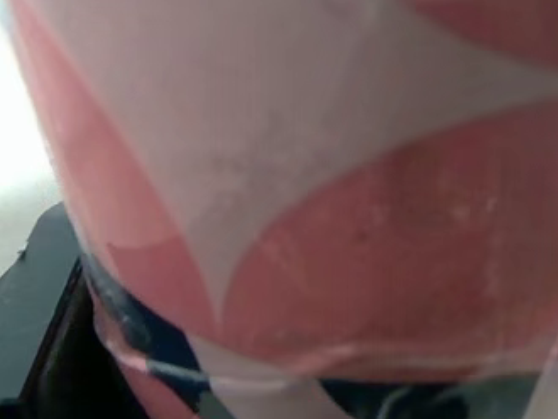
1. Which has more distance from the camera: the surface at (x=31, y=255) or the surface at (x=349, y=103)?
The surface at (x=31, y=255) is the more distant one.
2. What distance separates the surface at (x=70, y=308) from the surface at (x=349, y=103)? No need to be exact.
I'd say 0.04m.
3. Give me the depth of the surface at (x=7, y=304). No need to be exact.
0.07m, roughly.
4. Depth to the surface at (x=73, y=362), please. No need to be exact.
0.07m from the camera.
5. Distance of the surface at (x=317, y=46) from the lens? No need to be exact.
Roughly 0.05m.
